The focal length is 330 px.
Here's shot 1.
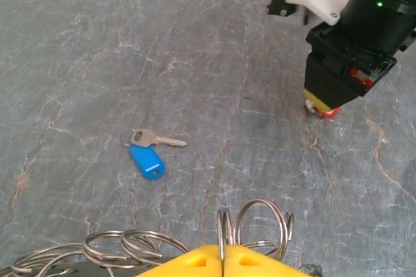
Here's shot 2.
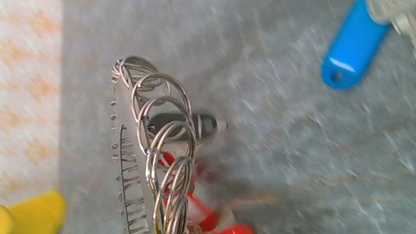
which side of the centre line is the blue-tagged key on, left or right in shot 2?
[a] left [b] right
[b] right
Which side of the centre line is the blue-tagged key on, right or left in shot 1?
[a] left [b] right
[a] left
